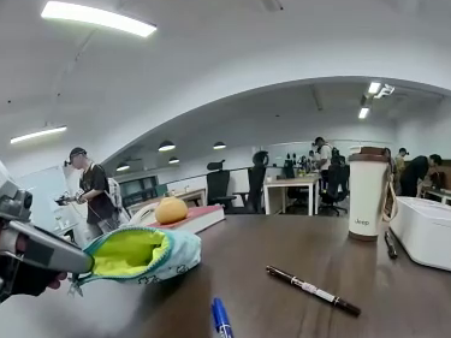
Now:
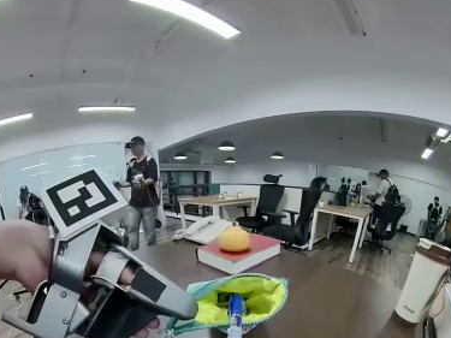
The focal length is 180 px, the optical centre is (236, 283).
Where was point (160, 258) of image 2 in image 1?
hidden
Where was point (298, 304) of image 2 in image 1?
[244, 248]
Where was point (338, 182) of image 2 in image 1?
[283, 158]
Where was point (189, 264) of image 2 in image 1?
hidden
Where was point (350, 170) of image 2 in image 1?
[293, 145]
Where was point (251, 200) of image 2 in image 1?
[200, 191]
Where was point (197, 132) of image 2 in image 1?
[133, 138]
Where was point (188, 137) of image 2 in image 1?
[125, 145]
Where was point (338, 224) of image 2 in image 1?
[291, 197]
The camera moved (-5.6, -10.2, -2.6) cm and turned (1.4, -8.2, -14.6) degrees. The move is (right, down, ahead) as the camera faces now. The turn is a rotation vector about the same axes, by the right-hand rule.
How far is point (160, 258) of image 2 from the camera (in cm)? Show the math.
Same point in image 1: hidden, so can't triangulate
Estimated depth ≈ 63.4 cm
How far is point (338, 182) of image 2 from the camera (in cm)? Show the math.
Same point in image 1: (283, 158)
Lens distortion: too large to triangulate
Estimated depth ≈ 448.2 cm
